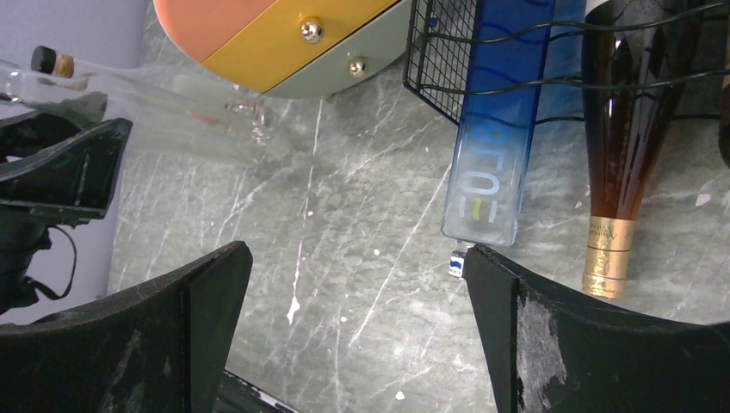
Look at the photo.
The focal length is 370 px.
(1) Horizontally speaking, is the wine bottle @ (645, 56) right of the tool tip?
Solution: Yes.
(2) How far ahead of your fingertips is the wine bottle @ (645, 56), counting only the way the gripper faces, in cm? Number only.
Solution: 16.6
